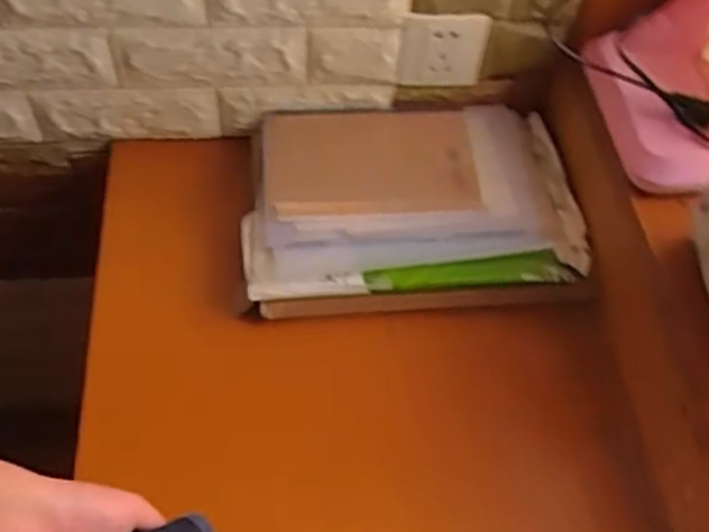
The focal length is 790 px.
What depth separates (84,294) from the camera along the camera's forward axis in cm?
115.2

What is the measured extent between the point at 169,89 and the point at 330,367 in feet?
1.120

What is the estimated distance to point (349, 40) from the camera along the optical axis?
81.8cm

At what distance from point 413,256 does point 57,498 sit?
397mm

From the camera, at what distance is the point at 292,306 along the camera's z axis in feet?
2.469

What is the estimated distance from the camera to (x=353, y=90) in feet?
2.851

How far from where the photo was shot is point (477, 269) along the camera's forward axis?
0.758 m

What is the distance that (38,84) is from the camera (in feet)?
2.740

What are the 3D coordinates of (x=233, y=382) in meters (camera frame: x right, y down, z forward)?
(-0.119, 0.116, 0.791)

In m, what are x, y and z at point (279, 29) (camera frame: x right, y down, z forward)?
(-0.073, -0.237, 0.799)

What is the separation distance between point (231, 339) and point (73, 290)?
18.18 inches

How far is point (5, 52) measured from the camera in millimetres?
800

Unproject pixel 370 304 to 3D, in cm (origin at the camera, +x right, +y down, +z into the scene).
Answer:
(1.7, 3.7, 76.2)

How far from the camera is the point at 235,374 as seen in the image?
2.590 ft

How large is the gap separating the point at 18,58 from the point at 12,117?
0.081 meters

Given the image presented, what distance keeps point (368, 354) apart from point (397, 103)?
0.945ft

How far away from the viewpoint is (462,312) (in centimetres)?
77.6
